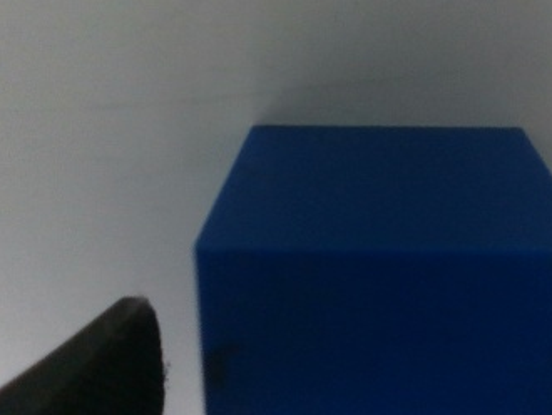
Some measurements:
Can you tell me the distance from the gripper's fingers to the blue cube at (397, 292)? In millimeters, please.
Around 18 millimeters

